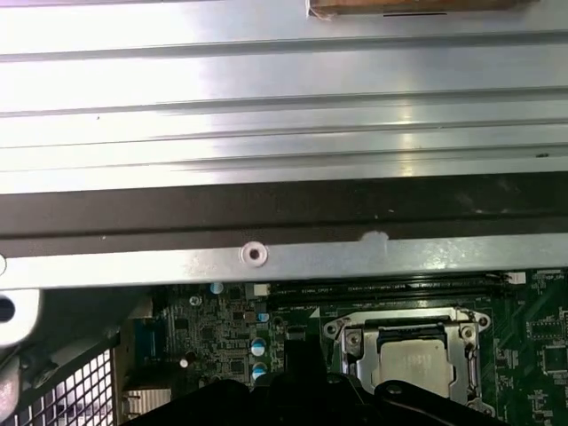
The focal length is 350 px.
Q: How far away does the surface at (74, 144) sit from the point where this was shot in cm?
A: roughly 24.1 cm
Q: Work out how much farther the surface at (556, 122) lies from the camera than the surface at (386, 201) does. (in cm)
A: roughly 18.6 cm
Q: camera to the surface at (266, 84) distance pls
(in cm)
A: roughly 24.3 cm
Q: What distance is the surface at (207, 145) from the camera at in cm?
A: roughly 24.6 cm
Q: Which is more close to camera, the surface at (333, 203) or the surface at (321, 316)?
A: the surface at (333, 203)
